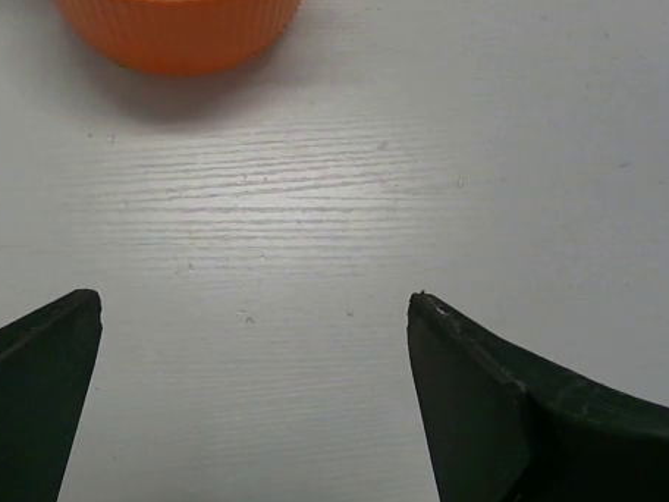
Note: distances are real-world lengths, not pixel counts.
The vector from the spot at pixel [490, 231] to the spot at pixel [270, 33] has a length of 16.4 centimeters.
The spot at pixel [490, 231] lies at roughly 33.8 centimeters from the camera.
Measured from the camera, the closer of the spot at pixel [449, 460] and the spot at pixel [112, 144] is the spot at pixel [449, 460].
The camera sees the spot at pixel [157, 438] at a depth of 28.9 centimeters.
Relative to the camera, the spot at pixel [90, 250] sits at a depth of 29.5 centimeters.
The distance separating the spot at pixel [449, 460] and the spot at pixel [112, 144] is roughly 25.7 centimeters.
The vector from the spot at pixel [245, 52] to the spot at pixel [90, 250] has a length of 13.2 centimeters.
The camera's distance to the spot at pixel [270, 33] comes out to 29.1 centimeters.
